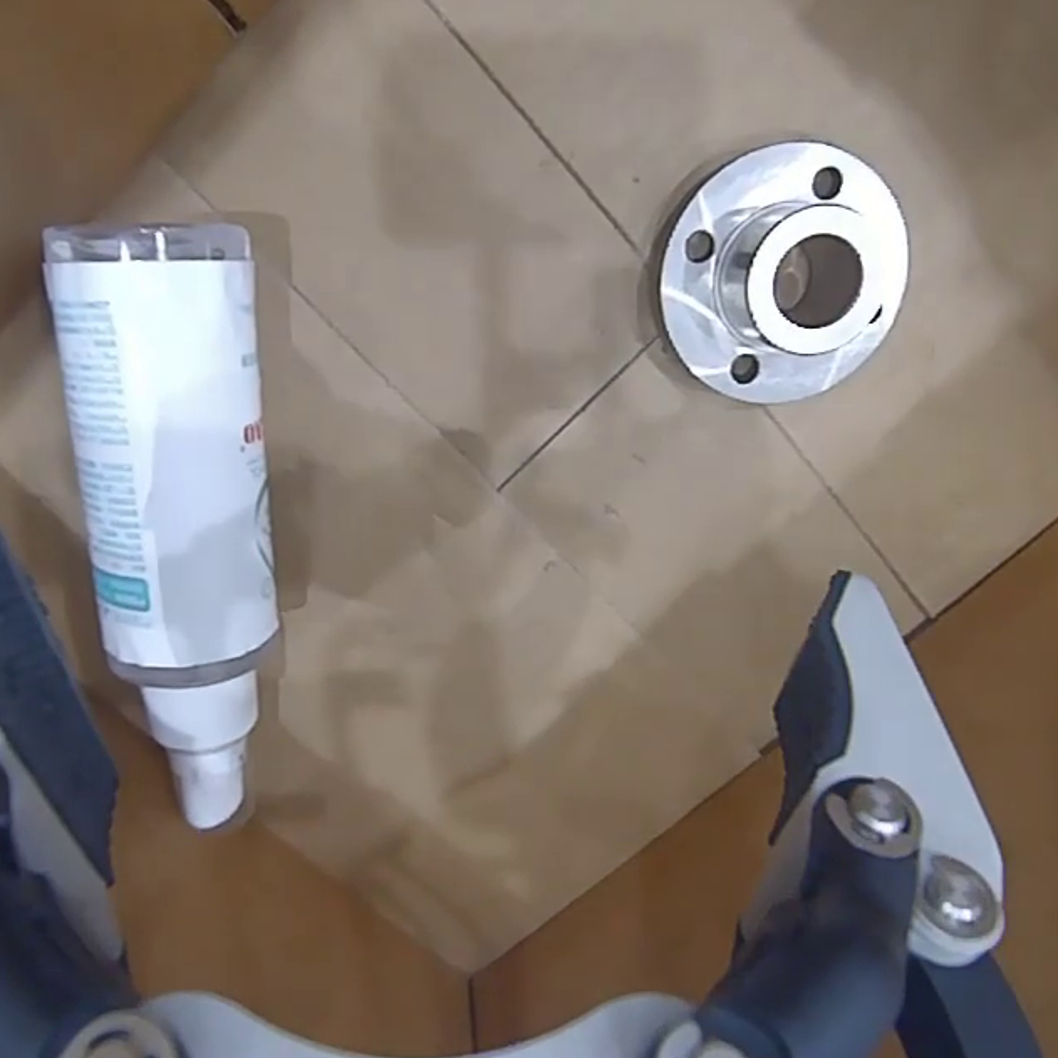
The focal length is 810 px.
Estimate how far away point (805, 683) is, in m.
0.11
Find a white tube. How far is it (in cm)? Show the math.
Position in the image: (165, 458)
Opposite edges: (86, 532), (270, 520)
Size in pixels = √((270 - 86)² + (532 - 520)²) = 184 px
Physical size ≈ 3.8 cm
Depth = focal length · physical size / size in pixels = 810 · 3.8 / 184 = 16.7 cm
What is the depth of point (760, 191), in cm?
16.9
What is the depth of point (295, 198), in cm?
17.9
